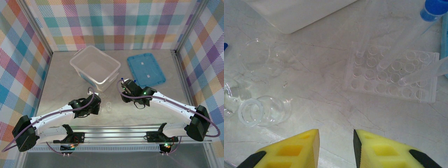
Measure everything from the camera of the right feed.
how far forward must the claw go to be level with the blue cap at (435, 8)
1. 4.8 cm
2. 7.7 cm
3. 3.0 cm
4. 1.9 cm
3
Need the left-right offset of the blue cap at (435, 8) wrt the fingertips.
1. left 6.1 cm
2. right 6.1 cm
2
